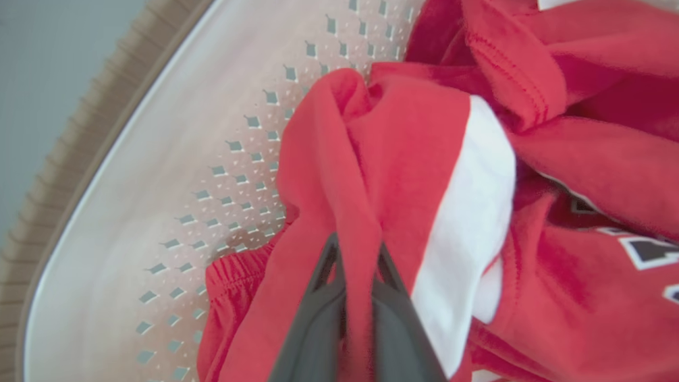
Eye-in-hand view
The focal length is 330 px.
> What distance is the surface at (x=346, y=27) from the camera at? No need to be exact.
14 cm
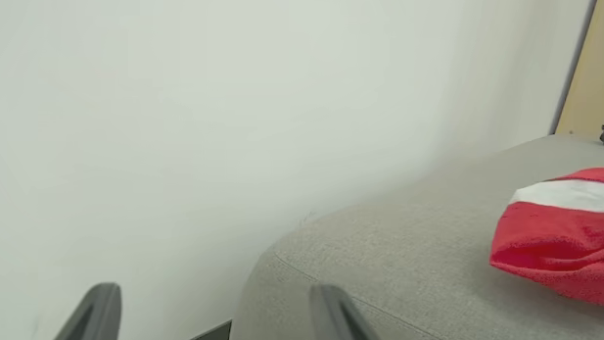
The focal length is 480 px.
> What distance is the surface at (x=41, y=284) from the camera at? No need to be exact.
57 cm
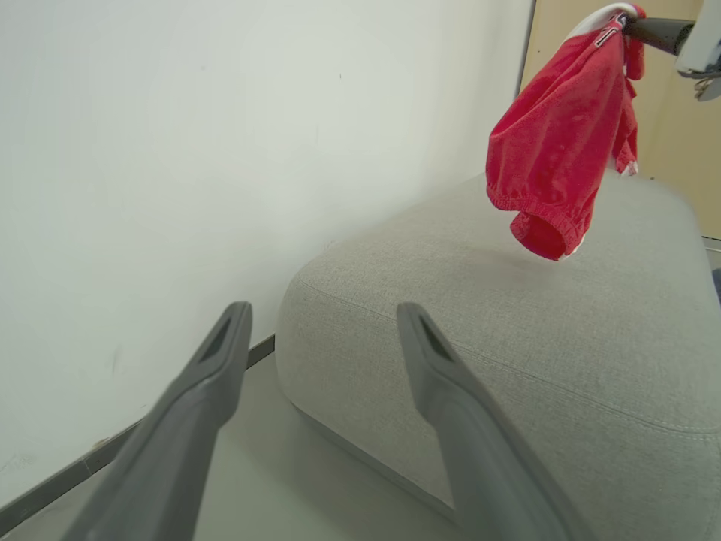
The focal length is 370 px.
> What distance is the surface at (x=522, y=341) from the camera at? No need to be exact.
40 cm
